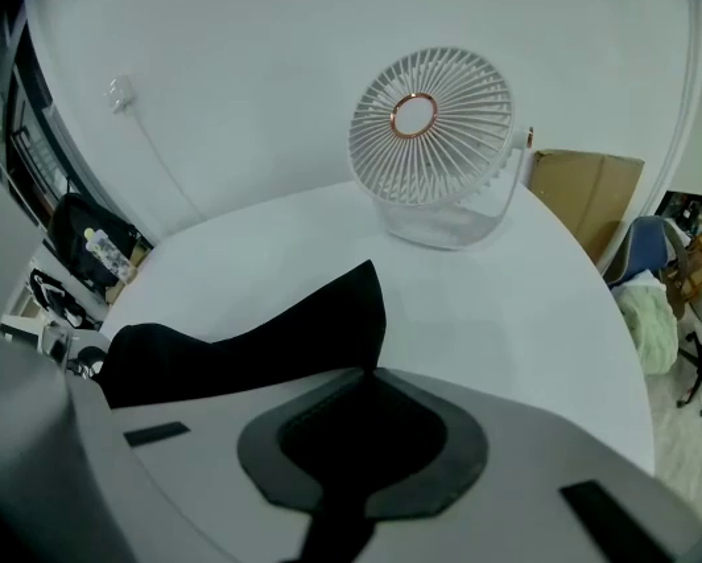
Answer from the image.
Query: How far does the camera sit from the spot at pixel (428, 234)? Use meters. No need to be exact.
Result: Approximately 0.20 m
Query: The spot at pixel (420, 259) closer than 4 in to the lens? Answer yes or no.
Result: No
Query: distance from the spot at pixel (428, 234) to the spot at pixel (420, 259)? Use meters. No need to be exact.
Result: Approximately 0.03 m
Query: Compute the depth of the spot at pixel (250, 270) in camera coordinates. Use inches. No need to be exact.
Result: Approximately 11 in
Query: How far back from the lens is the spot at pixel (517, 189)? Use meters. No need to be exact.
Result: Approximately 0.22 m
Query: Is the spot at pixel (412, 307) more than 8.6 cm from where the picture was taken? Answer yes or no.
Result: Yes
